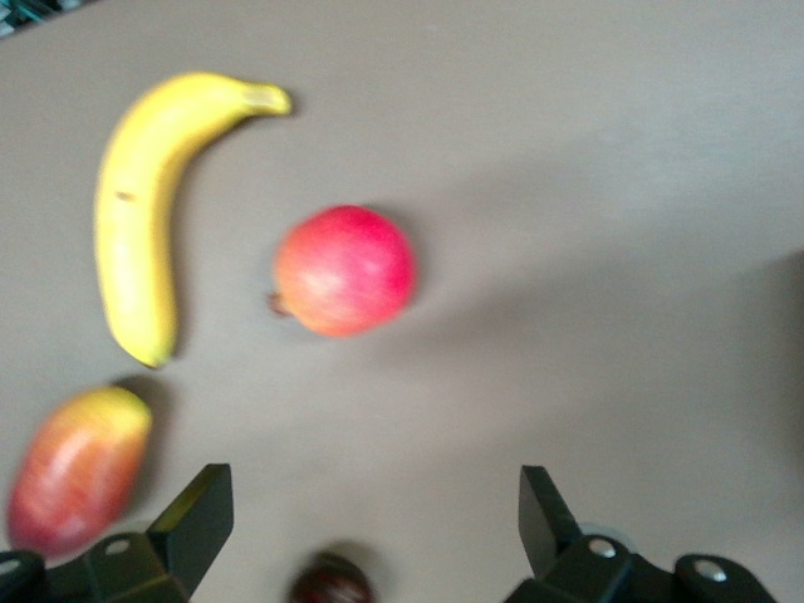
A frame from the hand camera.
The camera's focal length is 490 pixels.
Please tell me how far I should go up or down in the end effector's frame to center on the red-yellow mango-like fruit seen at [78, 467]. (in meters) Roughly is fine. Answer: 0.04 down
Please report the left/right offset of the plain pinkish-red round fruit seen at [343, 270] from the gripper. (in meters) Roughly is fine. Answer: 0.02 left
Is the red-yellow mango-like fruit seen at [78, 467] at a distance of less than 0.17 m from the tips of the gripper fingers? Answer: No.
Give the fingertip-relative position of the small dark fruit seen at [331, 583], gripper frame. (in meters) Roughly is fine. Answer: 0.04 left / 0.12 down / 0.13 forward
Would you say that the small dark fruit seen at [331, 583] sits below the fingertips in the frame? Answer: Yes.
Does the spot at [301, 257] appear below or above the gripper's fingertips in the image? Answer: Above.
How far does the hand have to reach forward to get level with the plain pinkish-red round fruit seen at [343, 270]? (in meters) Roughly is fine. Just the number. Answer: 0.09
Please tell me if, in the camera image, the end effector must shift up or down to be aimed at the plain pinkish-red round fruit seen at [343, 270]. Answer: up
